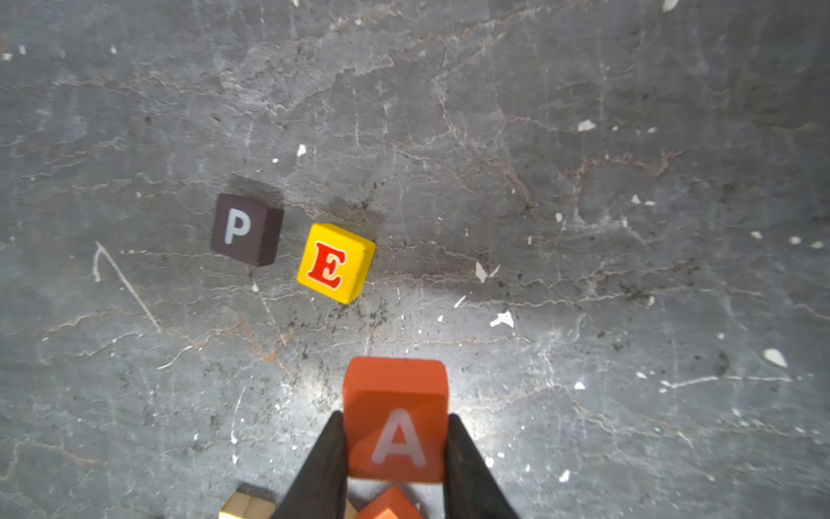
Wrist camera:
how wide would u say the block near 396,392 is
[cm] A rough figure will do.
3 centimeters
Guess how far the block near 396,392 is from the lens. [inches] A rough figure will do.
3 inches
